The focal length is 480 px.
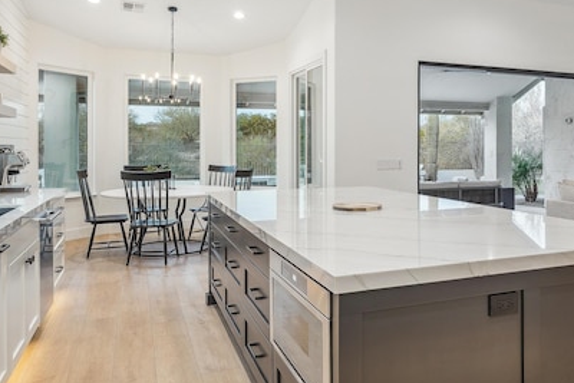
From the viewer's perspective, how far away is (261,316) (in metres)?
2.23

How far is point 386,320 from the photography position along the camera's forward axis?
1.34 meters

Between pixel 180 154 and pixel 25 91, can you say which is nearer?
pixel 25 91

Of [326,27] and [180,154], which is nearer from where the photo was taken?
[326,27]

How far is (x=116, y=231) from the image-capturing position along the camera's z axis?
7.47 m

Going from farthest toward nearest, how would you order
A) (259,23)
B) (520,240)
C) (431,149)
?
(431,149)
(259,23)
(520,240)

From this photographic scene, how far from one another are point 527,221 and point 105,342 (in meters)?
2.72

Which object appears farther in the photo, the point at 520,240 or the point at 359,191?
the point at 359,191

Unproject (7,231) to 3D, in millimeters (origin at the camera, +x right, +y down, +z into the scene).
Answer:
(-1253, 171, 2437)

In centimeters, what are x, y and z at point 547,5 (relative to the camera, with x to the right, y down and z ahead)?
(336, -241, 570)

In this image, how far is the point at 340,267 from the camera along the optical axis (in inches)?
53.0

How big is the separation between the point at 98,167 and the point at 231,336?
4820 millimetres

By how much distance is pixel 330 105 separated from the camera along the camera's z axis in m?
5.12

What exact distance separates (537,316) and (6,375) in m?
2.40

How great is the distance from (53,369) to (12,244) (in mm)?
852

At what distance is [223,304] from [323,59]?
2986 millimetres

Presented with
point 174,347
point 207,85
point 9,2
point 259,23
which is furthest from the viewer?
point 207,85

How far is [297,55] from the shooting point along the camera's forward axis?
6290mm

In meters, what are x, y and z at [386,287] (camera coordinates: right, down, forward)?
(0.27, 0.26, 1.31)

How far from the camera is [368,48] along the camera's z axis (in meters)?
5.04

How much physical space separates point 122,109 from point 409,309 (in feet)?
22.2

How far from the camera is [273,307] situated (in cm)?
200

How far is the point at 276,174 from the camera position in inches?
292
